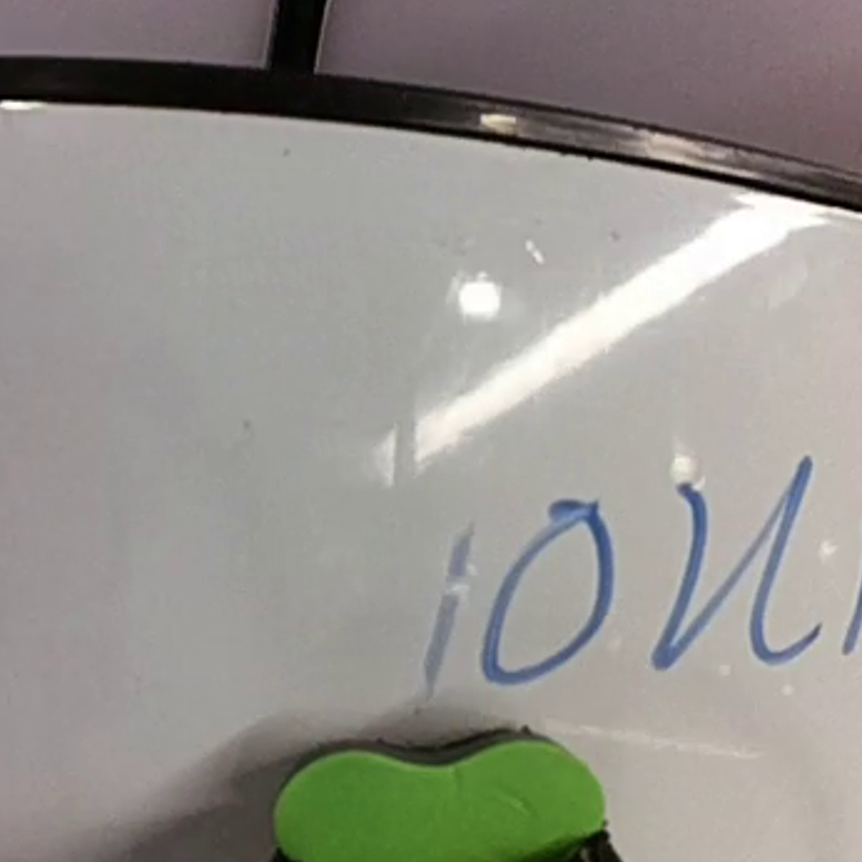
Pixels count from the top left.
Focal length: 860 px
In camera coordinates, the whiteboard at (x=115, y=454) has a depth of 93 mm.
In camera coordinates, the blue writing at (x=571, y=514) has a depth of 106 mm.
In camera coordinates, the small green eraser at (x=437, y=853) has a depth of 84 mm.
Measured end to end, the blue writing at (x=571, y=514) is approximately 24 mm.
